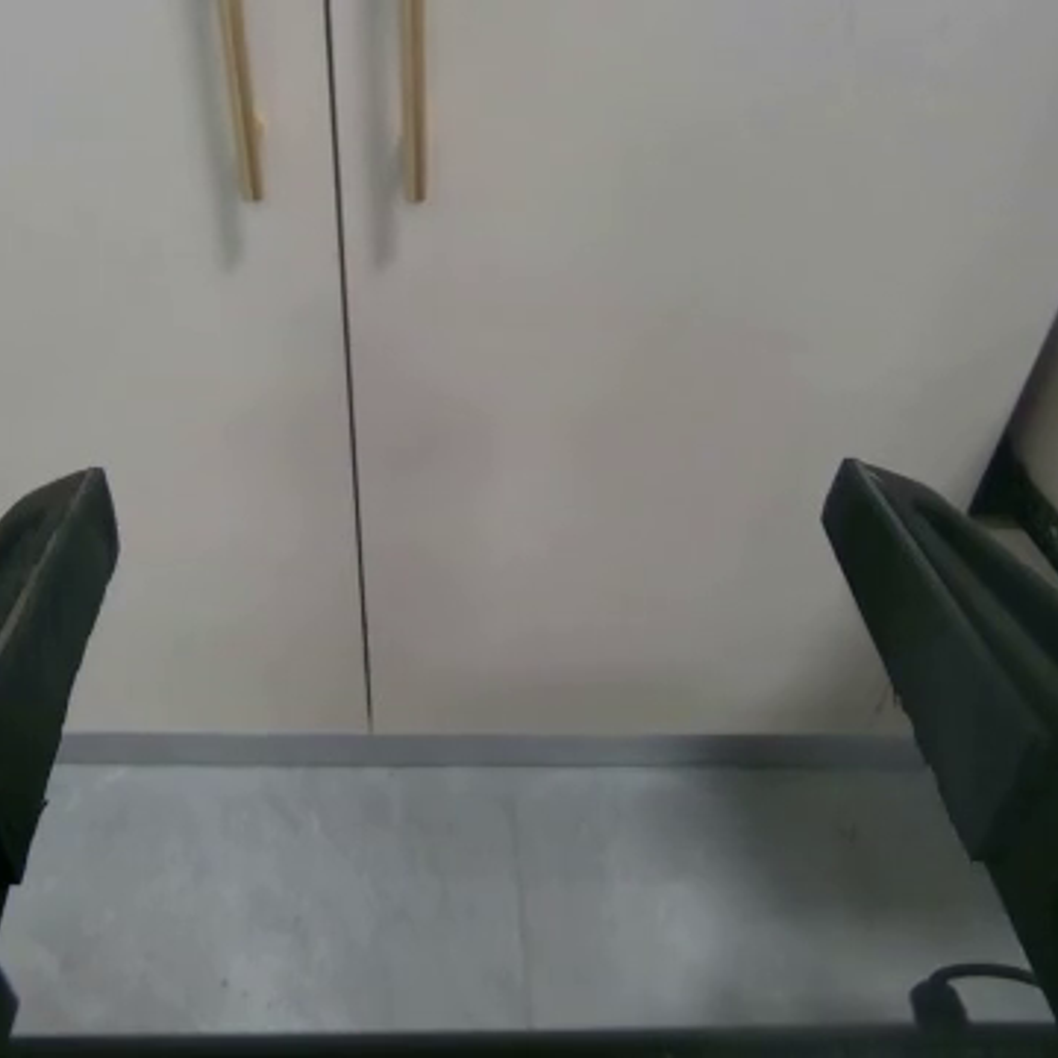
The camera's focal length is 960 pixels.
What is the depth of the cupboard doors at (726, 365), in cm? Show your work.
True size: about 40.3 cm
Endpoints: (354, 365), (1030, 365)
Size in pixels = 1030 - 354 = 676 px
Distance = focal length * true size / size in pixels = 960 * 40.3 / 676 = 57.2 cm
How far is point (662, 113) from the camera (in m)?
0.47
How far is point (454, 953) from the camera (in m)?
0.75
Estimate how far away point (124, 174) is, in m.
0.49
